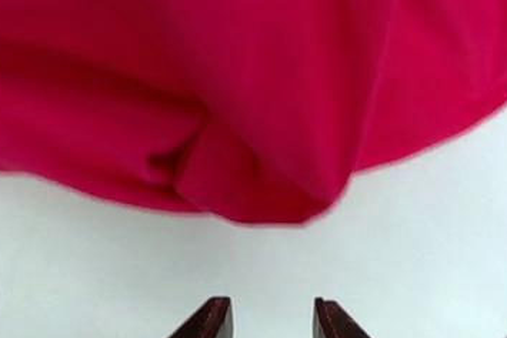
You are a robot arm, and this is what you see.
the crimson cloth at (x=220, y=44) sideways correction (metres)	left by 0.016
camera-to-crimson cloth at (x=220, y=44) distance (metres)	0.172
